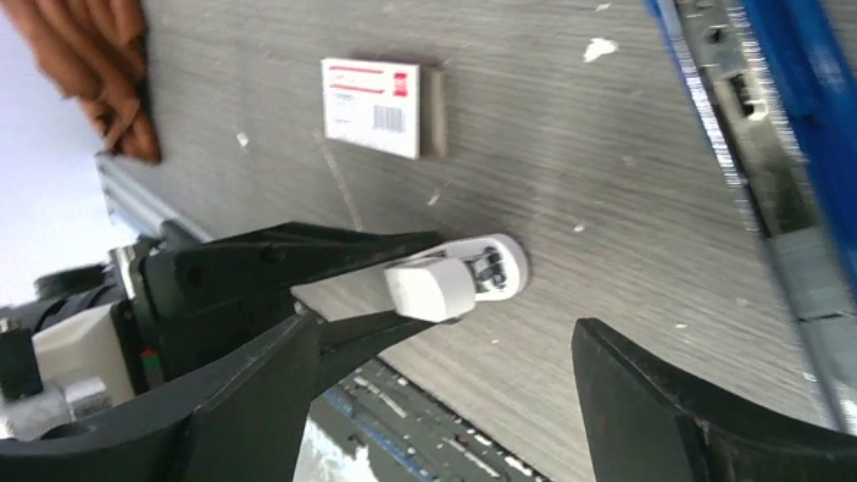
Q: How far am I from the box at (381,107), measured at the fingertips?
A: The box at (381,107) lies roughly 5.0 inches from the fingertips.
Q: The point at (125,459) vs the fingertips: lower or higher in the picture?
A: In the picture, the point at (125,459) appears lower than the fingertips.
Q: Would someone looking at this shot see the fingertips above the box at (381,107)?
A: No.
